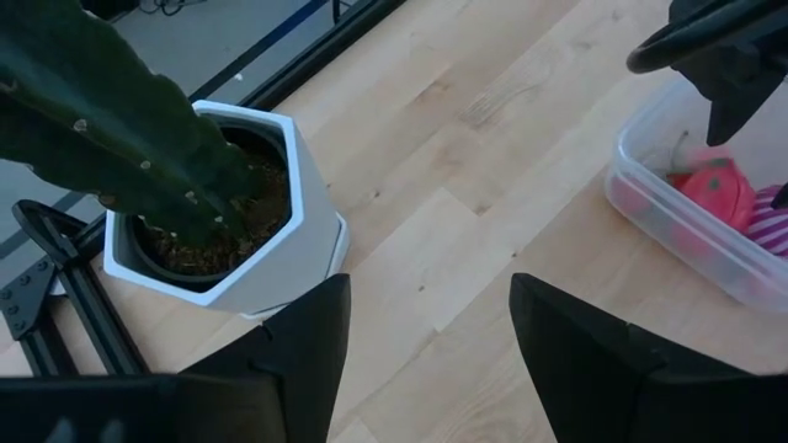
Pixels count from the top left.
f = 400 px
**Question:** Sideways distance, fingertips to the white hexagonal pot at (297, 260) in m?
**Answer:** 0.078 m to the left

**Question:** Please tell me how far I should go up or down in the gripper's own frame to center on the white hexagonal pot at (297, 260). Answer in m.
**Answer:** 0.058 m down

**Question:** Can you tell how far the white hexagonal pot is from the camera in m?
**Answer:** 0.267 m

